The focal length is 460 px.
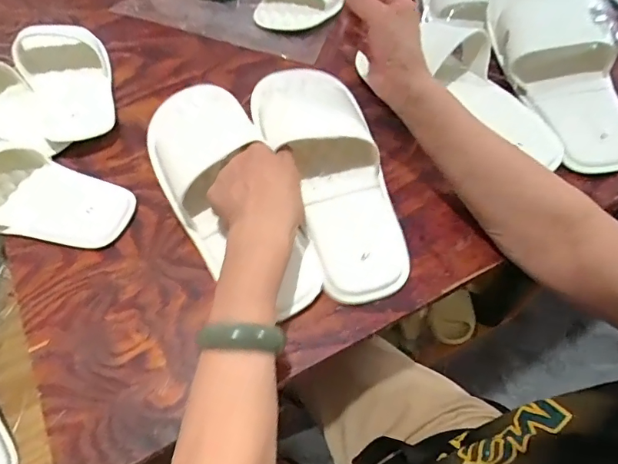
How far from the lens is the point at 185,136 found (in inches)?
17.90

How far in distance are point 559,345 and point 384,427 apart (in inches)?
30.47

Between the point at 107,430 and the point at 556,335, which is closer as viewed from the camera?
the point at 107,430

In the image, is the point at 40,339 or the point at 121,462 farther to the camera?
the point at 40,339

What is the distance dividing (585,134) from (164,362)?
0.499 metres

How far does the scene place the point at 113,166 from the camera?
499mm

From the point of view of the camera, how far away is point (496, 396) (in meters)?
1.052

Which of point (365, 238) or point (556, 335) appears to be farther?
point (556, 335)

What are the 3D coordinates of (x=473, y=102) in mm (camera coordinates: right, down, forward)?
(191, -150, 536)

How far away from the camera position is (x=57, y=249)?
444 mm

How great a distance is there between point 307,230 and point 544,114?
1.057 ft

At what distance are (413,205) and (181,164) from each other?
0.236m

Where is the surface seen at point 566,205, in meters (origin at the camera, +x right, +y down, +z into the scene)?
(0.220, -0.023, 0.395)

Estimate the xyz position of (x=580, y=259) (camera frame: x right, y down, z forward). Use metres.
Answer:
(0.228, 0.023, 0.388)

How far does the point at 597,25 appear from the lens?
656 millimetres

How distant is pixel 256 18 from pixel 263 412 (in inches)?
20.62

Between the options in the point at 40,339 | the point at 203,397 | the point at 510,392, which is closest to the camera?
the point at 203,397

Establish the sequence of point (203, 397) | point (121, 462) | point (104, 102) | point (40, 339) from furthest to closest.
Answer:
point (104, 102) > point (40, 339) > point (121, 462) > point (203, 397)

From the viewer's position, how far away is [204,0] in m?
0.649

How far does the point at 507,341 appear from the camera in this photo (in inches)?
43.62

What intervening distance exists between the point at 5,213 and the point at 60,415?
21.2 cm

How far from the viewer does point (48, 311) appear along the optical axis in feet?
1.352

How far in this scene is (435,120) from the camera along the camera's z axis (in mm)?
424
